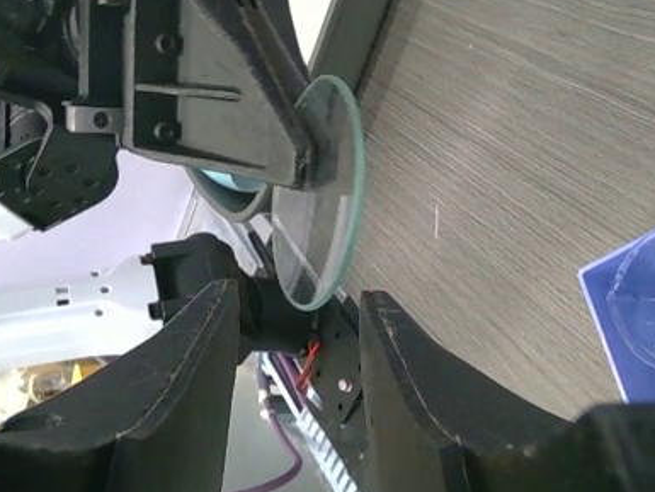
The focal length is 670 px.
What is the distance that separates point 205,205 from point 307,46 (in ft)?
0.895

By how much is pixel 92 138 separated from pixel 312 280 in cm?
18.6

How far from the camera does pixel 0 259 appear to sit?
739 millimetres

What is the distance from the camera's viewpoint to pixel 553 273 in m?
0.391

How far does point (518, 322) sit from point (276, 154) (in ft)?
0.875

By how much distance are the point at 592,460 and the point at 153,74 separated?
212mm

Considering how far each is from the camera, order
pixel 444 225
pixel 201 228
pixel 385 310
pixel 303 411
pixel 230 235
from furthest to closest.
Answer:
1. pixel 201 228
2. pixel 230 235
3. pixel 303 411
4. pixel 444 225
5. pixel 385 310

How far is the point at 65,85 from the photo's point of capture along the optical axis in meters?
0.303

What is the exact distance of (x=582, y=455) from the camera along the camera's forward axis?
3.9 cm

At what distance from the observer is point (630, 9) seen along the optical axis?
0.367m

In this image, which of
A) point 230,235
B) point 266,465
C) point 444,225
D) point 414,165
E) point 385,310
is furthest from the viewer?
point 230,235

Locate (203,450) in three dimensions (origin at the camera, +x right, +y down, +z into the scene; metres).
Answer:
(-0.019, 0.031, 0.102)

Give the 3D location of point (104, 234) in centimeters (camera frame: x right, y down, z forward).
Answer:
(-27.2, -1.5, 80.5)

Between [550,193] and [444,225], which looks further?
[444,225]

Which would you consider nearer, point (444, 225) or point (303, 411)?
point (444, 225)

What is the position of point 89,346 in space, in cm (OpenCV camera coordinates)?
(-16.9, 7.1, 46.9)

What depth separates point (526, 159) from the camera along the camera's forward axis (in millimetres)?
416

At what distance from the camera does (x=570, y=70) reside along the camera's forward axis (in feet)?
1.297

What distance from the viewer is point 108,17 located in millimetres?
230

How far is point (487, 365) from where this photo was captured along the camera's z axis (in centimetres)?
42.5

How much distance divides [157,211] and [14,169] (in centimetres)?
50.4

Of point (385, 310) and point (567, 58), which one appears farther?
point (567, 58)

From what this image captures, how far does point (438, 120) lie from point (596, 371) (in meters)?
0.211
